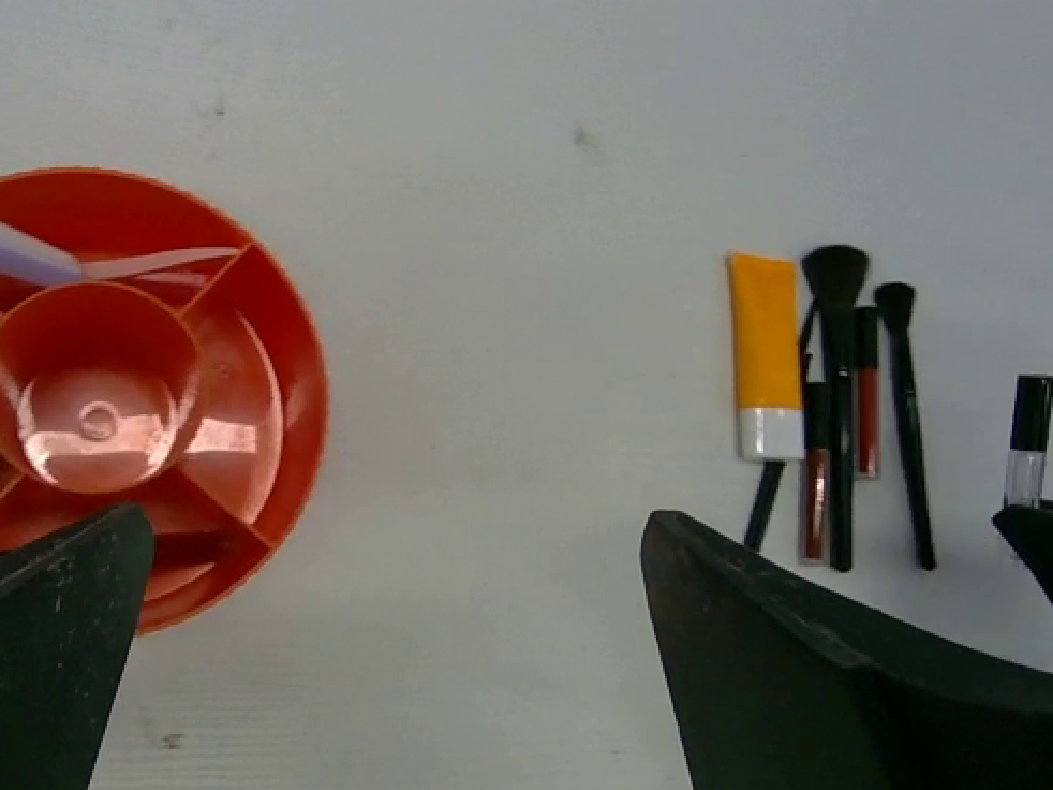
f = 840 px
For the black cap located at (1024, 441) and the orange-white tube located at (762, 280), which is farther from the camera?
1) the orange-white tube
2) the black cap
1
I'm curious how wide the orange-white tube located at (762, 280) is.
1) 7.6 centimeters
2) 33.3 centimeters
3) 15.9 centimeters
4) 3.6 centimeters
4
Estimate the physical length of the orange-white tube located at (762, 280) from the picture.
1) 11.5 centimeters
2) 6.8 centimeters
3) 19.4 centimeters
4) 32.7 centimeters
1
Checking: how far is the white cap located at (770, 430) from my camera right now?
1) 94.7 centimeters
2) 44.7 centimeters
2
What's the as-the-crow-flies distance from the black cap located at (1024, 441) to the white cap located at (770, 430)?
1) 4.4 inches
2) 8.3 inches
1
